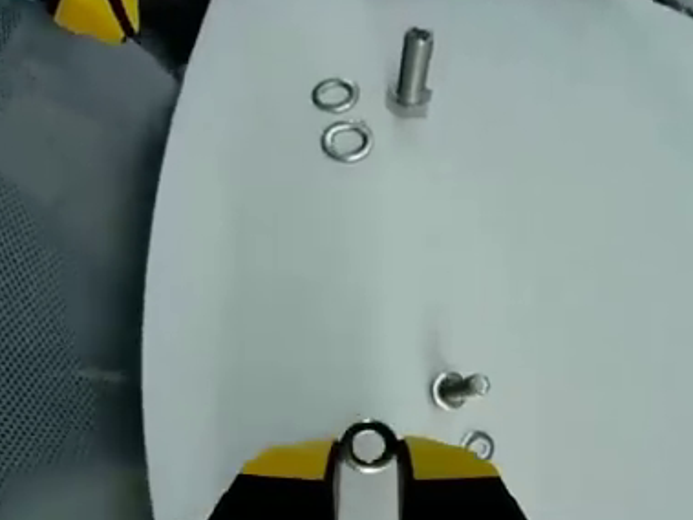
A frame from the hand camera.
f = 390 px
Input: How far does the upright stud near (x=459, y=387) lie from the point of view of this shot?
Output: Estimated at 16.8 cm.
Input: How far does the table near (x=624, y=196) lie from the point of view of this shot?
Output: Estimated at 25.0 cm.
Input: How far does the spot at (x=617, y=22) lie from the point of view of this shot?
Output: Estimated at 35.6 cm.
Input: How far does the spot at (x=598, y=491) lie from the point of view of this shot?
Output: Estimated at 17.4 cm.
Input: How far does the spot at (x=573, y=85) lie from the point of view of this shot?
Output: Estimated at 29.6 cm.
Input: How far does the spot at (x=481, y=125) lie from the point of view of this shot?
Output: Estimated at 27.2 cm.
Input: Estimate the camera's range to the spot at (x=172, y=475).
Output: That's 18.5 cm.
